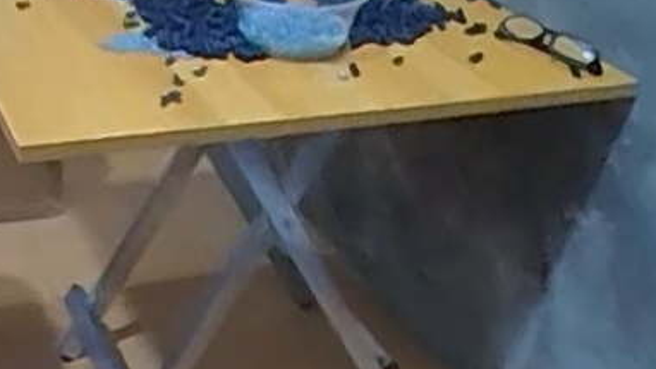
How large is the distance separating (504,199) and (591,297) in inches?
9.43

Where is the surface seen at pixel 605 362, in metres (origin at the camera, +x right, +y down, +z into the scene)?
(0.304, 0.196, 1.127)

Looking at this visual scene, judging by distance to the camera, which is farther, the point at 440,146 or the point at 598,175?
the point at 440,146

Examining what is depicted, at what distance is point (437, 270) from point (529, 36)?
0.460 m

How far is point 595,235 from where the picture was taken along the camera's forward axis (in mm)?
1125

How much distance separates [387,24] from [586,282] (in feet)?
1.194

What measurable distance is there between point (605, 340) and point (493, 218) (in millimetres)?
283

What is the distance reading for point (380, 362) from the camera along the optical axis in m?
1.305

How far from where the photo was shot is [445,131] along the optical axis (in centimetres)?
135.3

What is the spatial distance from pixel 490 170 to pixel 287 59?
447 millimetres

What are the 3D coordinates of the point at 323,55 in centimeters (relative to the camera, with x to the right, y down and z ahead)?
(-0.4, -12.6, 101.5)

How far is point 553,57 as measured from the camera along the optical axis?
3.501 ft

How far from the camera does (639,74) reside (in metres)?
1.033

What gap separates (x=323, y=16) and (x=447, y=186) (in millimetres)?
456

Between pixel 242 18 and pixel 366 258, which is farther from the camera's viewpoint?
pixel 366 258

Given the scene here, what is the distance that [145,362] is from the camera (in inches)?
54.74

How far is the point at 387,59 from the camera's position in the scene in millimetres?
1024

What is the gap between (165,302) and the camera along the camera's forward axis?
156.2 centimetres

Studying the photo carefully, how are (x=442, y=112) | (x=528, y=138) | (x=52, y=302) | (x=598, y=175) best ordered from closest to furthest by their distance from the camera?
(x=442, y=112)
(x=598, y=175)
(x=528, y=138)
(x=52, y=302)

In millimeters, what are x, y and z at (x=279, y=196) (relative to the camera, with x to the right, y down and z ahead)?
(-55, 14, 1178)

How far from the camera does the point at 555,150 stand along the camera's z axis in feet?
4.214

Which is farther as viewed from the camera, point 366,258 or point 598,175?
point 366,258

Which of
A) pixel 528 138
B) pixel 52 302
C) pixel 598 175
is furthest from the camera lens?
pixel 52 302
